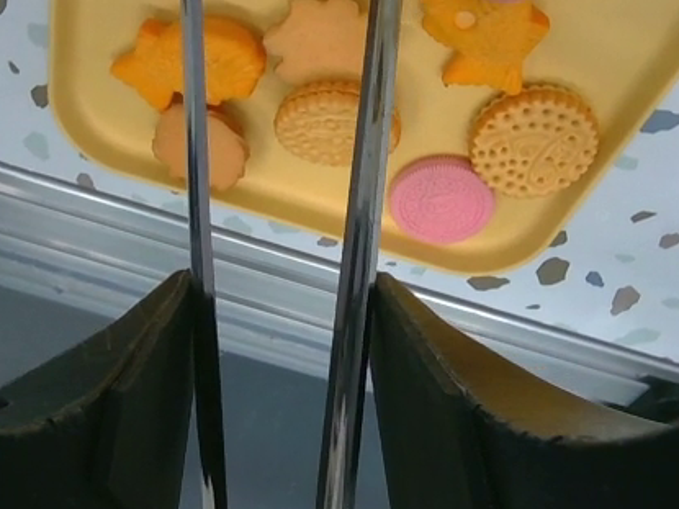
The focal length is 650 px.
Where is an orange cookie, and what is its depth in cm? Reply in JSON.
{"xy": [493, 35], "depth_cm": 21.5}
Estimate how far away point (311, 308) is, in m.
0.344
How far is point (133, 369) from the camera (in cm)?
8.8
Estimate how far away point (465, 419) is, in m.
0.070
